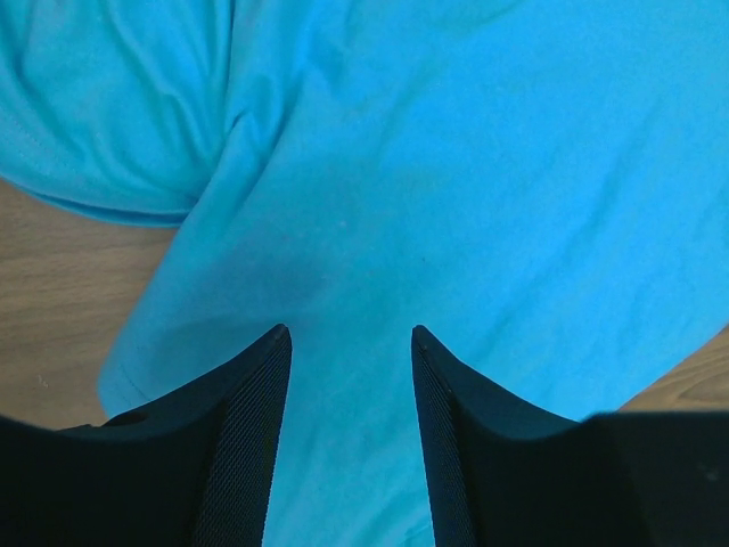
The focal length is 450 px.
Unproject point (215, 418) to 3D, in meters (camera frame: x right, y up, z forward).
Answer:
(-0.027, -0.025, 0.079)

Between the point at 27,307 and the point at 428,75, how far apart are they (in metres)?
0.19

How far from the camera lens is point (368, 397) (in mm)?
211

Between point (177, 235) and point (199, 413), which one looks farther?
point (177, 235)

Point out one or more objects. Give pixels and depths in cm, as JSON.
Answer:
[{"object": "cloth", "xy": [456, 171], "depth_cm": 20.4}]

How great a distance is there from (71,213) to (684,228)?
0.30m

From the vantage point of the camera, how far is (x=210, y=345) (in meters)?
0.18

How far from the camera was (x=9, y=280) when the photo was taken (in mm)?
164

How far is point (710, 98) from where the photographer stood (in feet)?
0.78

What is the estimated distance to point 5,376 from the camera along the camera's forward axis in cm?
16.9

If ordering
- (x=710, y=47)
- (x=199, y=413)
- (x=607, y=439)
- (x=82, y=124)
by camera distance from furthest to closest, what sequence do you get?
(x=710, y=47) > (x=82, y=124) > (x=199, y=413) > (x=607, y=439)

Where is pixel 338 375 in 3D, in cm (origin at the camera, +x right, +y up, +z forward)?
(-1.3, -4.4, 20.5)

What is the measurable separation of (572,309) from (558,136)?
0.292ft

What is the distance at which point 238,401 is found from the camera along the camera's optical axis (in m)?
0.09

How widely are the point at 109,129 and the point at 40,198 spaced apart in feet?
0.12

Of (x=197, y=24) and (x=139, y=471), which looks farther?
(x=197, y=24)

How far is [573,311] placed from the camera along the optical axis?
0.23 m

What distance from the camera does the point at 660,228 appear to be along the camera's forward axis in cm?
24.2
